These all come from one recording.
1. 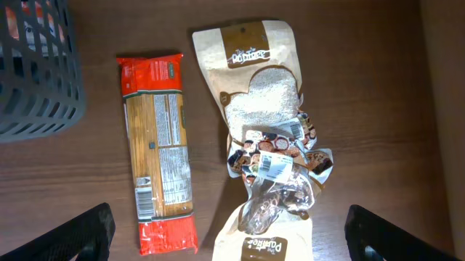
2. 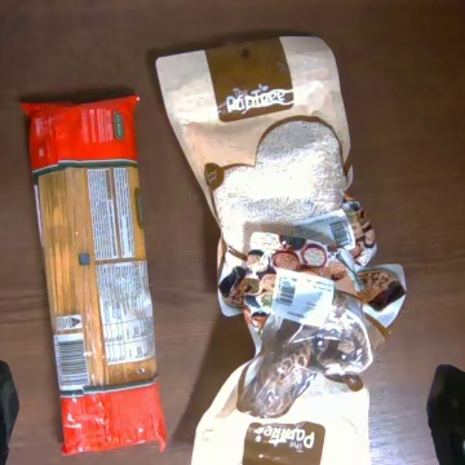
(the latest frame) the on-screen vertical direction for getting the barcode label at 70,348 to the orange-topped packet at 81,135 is up
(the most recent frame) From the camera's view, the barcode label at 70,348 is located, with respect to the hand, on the left.
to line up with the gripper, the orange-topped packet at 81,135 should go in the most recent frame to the right.
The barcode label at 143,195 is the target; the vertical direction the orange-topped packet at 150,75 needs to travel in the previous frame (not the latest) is down.
